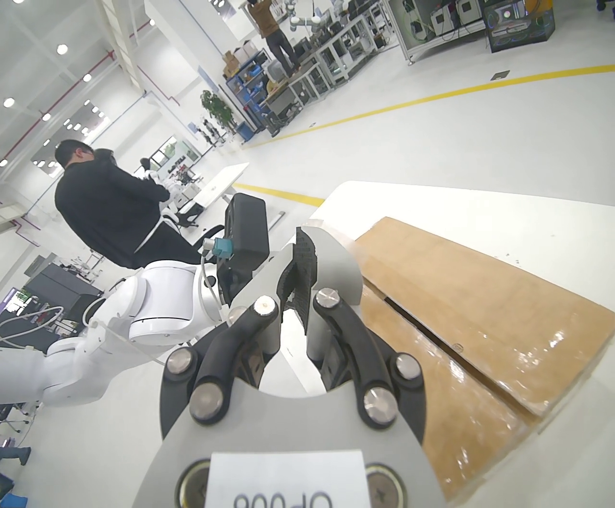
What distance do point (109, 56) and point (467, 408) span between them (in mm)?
8610

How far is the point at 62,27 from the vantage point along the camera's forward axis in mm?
3723

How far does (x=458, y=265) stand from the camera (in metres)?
0.27

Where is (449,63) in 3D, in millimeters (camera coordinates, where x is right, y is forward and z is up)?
(1684, 2281, 2007)

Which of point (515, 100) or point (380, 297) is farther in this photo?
point (515, 100)

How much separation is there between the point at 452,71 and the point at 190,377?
10.525 feet

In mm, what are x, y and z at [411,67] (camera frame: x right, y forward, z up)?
(1551, 2863, 2417)

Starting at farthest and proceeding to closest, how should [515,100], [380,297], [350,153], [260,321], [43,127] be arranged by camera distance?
[43,127] → [350,153] → [515,100] → [380,297] → [260,321]

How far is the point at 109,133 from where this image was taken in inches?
223.81

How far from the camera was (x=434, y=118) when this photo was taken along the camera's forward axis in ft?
6.10

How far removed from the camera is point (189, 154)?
628.2 centimetres

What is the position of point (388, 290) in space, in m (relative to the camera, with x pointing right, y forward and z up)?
(0.125, 0.304, -0.057)

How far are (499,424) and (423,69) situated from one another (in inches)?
142.58

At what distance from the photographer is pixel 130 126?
5833mm

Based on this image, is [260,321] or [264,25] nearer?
[260,321]

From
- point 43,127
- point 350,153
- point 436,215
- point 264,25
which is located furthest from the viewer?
point 43,127

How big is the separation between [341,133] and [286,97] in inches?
118.48

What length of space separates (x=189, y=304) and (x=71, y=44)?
7424 mm

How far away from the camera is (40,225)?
514.3 cm

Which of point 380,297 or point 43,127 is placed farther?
point 43,127

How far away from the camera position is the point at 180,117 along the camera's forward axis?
6.05 metres

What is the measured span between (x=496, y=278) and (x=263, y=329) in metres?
0.28

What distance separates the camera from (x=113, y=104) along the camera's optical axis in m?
5.71
